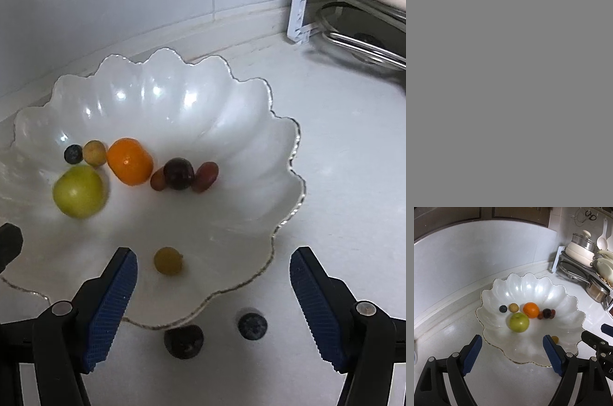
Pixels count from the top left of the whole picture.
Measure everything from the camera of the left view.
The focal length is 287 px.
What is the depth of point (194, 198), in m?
0.261
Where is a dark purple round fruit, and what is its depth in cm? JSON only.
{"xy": [178, 173], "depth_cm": 24.7}
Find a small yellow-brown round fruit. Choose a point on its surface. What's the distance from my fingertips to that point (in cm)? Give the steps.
Where the fingertips would meet: pixel (215, 252), depth ≈ 12.9 cm
Small yellow-brown round fruit: pixel (168, 261), depth ≈ 21.8 cm
Ahead = object depth − fingertip depth = 21.8 − 12.9 = 8.9 cm
Right of the fingertips ≈ -3.7 cm
Down from the fingertips ≈ 3.3 cm
Distance = √(ahead² + right² + down²) = √(8.9² + (-3.7)² + 3.3²) = 10.2 cm
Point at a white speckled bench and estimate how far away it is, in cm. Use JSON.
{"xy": [372, 207], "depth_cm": 26.1}
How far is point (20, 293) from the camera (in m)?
0.211
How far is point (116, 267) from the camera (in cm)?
9.8
